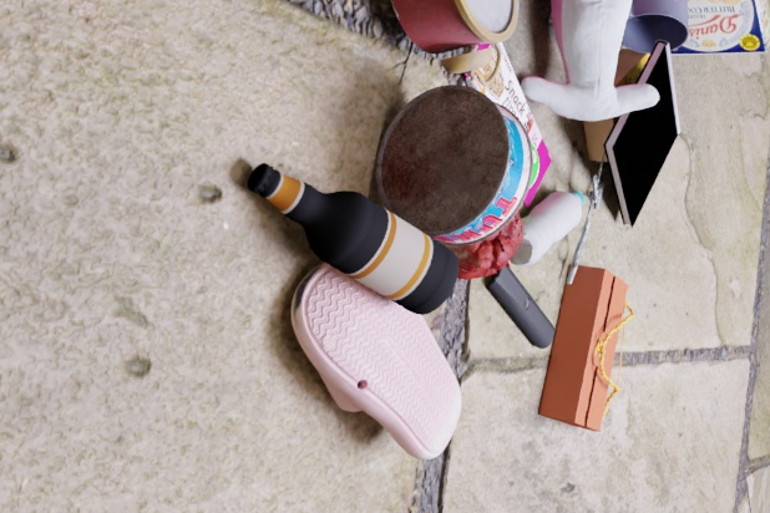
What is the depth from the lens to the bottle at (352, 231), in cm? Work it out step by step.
Edges: (251, 173), (452, 293)
Real size across the line of sight ≈ 18.1 cm
Size in pixels = √((452 - 251)² + (293 - 173)²) = 234 px
Focal length ≈ 1140 px
Distance = focal length · real size / size in pixels = 1140 · 18.1 / 234 = 88.2 cm
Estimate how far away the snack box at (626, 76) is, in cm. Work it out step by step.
Edges: (634, 51), (587, 158)
Real size across the line of sight ≈ 13.8 cm
Size in pixels = √((634 - 587)² + (158 - 51)²) = 117 px
Distance = focal length · real size / size in pixels = 1140 · 13.8 / 117 = 134.5 cm
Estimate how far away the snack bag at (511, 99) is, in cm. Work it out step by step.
Edges: (476, 49), (540, 186)
Real size across the line of sight ≈ 15.4 cm
Size in pixels = √((540 - 476)² + (186 - 49)²) = 151 px
Distance = focal length · real size / size in pixels = 1140 · 15.4 / 151 = 116.3 cm
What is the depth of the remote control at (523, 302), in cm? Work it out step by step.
Edges: (495, 275), (550, 345)
Real size across the line of sight ≈ 9.4 cm
Size in pixels = √((550 - 495)² + (345 - 275)²) = 89 px
Distance = focal length · real size / size in pixels = 1140 · 9.4 / 89 = 120.4 cm
